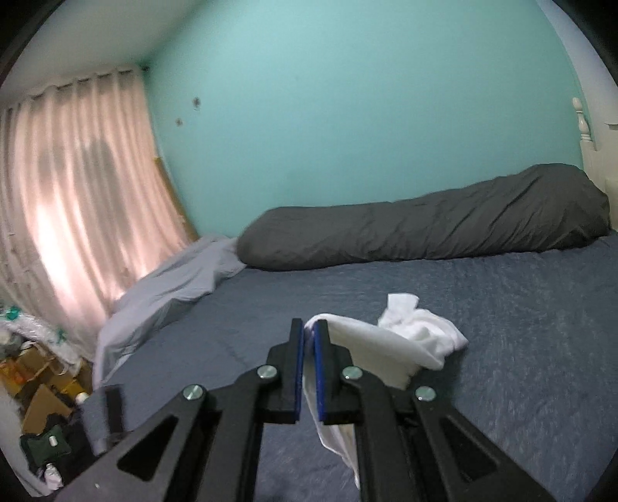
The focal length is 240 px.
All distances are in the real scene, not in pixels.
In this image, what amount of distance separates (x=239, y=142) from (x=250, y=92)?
12.73 inches

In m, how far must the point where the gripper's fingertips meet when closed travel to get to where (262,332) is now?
0.640

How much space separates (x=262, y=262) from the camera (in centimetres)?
111.7

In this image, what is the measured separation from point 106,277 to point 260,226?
1.239m

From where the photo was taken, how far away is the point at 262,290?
39.05 inches

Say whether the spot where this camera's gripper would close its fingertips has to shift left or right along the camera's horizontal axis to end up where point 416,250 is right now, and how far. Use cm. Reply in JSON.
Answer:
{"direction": "right", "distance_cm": 38.2}

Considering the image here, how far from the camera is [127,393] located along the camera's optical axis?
546 mm

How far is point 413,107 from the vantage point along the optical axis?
0.776 m

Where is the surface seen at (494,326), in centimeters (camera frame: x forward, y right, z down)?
(41.7, 44.2, 14.7)

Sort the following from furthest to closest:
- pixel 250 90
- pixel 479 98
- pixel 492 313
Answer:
pixel 250 90, pixel 479 98, pixel 492 313

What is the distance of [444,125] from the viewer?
0.749 m

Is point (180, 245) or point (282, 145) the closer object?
point (282, 145)

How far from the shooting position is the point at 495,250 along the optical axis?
0.613 metres

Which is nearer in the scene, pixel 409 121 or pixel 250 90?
pixel 409 121

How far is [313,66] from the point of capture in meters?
0.856

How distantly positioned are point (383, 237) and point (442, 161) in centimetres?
45.6

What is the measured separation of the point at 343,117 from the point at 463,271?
0.834 metres

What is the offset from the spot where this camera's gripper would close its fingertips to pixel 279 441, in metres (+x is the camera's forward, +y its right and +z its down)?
(0.237, -0.055, 0.310)

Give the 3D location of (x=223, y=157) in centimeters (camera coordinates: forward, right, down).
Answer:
(136.8, -54.4, -69.1)

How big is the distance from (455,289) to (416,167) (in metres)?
0.586

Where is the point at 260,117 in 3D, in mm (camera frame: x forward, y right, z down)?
(1120, -258, -812)

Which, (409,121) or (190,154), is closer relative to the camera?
(409,121)

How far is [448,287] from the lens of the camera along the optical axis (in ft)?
2.020

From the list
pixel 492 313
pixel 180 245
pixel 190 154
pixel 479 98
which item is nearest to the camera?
pixel 492 313

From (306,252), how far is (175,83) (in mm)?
1693

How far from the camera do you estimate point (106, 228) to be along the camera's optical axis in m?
1.253

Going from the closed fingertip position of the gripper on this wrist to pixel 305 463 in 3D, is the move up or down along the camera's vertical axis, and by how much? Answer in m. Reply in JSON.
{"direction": "down", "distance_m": 0.318}
